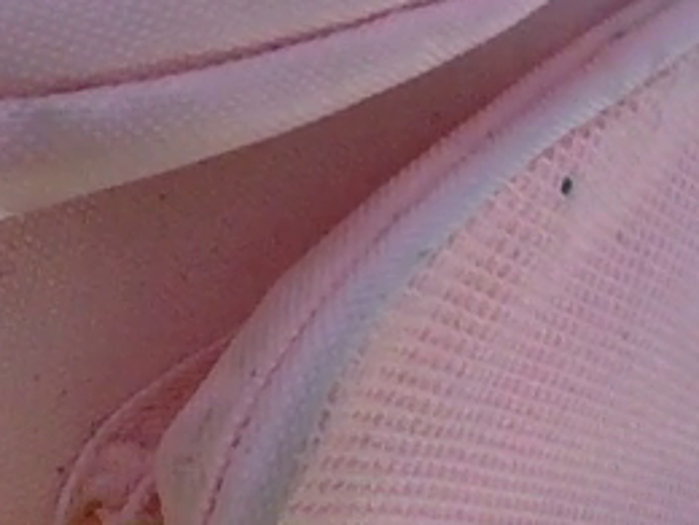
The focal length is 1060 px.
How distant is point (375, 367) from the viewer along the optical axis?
0.328ft

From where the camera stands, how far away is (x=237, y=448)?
0.271 feet

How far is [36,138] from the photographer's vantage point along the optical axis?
0.078m

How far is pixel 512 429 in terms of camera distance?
126 mm

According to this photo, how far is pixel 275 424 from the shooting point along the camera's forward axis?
8.5cm

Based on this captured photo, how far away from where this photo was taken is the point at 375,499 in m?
0.105

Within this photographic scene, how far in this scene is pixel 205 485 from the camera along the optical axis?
8.1cm

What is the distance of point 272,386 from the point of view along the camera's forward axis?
0.086 meters

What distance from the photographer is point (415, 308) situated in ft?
0.340
